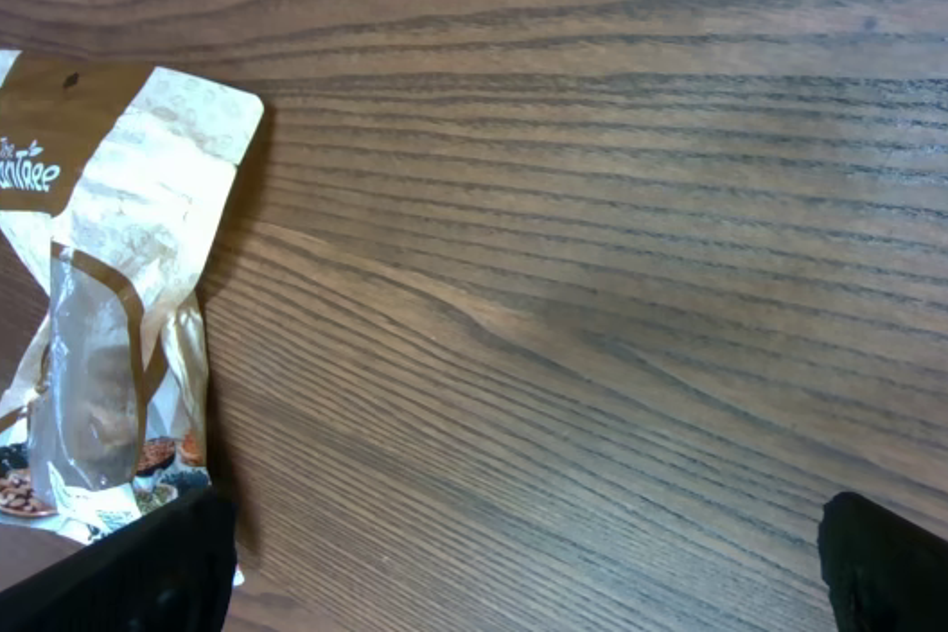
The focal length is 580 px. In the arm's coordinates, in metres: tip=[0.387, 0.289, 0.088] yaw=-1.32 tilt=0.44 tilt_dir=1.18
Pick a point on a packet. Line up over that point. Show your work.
Packet: at (114, 139)
Going straight down, the gripper lands at: (650, 371)
Error right in the image: about -0.186 m
Error up in the image: about 0.072 m
Image right, in the arm's axes = (cos(yaw), sin(yaw)) = (cos(-1.32), sin(-1.32)) = (0.248, -0.969)
Image up, in the arm's axes = (-sin(yaw), cos(yaw)) = (0.969, 0.248)
Move = error right * image right + error up * image up = -0.186 * (0.248, -0.969) + 0.072 * (0.969, 0.248) = (0.024, 0.198) m
Target = tip + move = (0.387, 0.289) + (0.024, 0.198) = (0.411, 0.487) m
Length of the move = sqrt(0.024^2 + 0.198^2) = 0.199 m
Lined up to begin with (within 0.02 m)? 0.199 >= 0.02, so no
